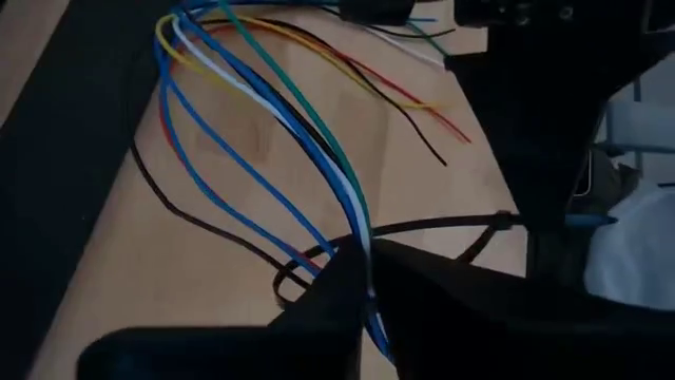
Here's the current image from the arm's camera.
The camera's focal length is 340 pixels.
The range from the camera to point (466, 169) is 28 cm.
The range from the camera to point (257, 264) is 19 cm.
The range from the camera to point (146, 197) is 17 cm.
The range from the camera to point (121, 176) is 17 cm.
